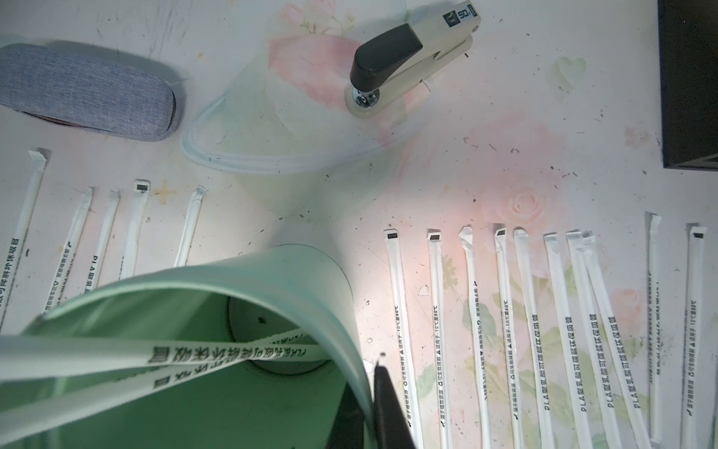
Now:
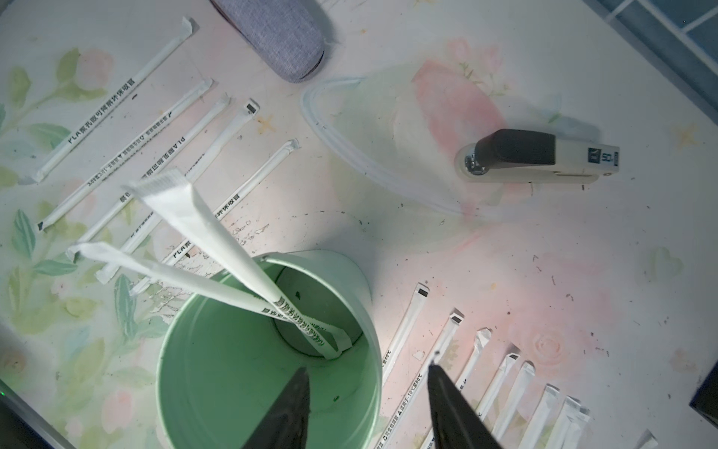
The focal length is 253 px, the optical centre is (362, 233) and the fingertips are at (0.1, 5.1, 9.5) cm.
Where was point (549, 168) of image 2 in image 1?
[424, 54]
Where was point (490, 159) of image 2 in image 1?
[367, 80]
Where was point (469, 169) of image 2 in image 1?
[364, 105]
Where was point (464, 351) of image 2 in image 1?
[458, 259]
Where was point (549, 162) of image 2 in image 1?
[416, 48]
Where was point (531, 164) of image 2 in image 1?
[403, 60]
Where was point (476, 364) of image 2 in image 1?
[475, 262]
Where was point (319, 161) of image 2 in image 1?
[232, 190]
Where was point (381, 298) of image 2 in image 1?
[360, 267]
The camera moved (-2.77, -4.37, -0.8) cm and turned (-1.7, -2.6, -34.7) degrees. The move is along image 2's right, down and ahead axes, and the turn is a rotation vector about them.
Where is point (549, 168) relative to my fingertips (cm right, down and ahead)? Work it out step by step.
Same point in image 1: (424, 54)
Lens distortion: small, but non-square pixels can throw off triangulation
Depth ≈ 24.1 cm
Right of the camera ≈ 17.9 cm
Down from the camera ≈ -5.8 cm
From the fingertips = (right, down, depth) - fingertips = (17.9, -5.8, 24.1) - (0.1, 5.1, 9.5) = (17.8, -10.9, 14.6) cm
Between the fingers? no
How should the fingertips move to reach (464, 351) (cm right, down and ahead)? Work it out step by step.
Same point in image 1: (458, 259)
Lens distortion: small, but non-square pixels can throw off triangulation
Depth ≈ 27.5 cm
Right of the camera ≈ 11.1 cm
Down from the camera ≈ 11.9 cm
From the fingertips = (right, down, depth) - fingertips = (11.1, 11.9, 27.5) - (0.1, 5.1, 9.5) = (11.0, 6.8, 18.0) cm
Between the fingers? no
